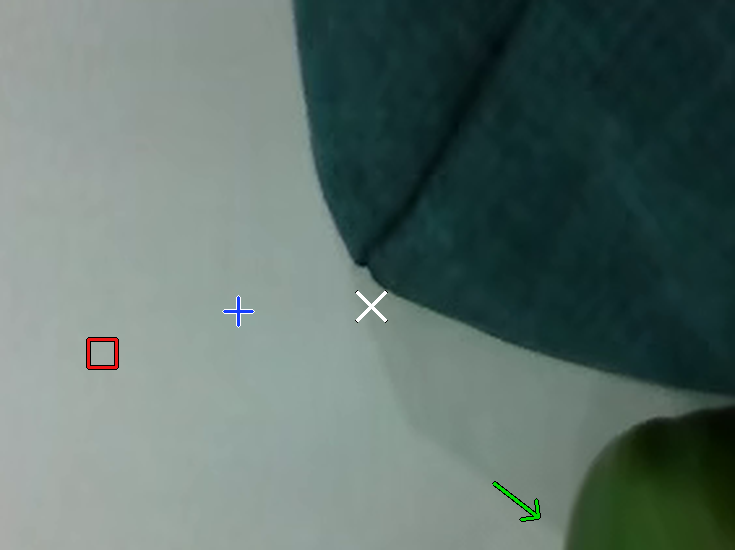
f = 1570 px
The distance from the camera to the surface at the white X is 220 mm.
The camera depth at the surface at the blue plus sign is 218 mm.
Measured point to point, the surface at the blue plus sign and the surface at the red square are 19 mm apart.
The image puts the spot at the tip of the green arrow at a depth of 214 mm.
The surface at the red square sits 216 mm from the camera.
